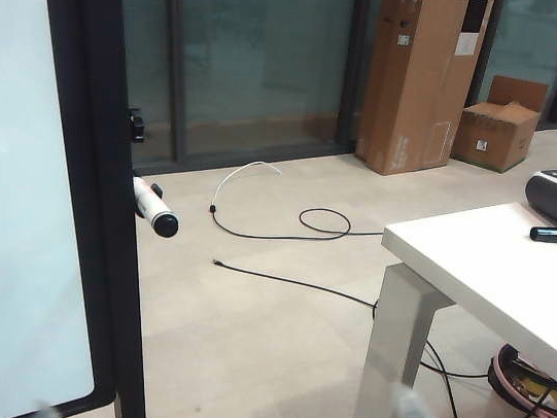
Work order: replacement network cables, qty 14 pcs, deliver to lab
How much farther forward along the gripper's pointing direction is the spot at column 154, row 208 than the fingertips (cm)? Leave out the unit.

19.3

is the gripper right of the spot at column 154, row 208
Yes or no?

yes

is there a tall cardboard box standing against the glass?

Yes, a tall brown cardboard box is standing there.

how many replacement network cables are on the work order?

The work order lists 14 pcs.

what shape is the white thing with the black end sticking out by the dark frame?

It's roughly a cylinder.

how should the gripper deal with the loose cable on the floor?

Grip it gently near one end and lift slowly so it doesn't snag or get yanked.

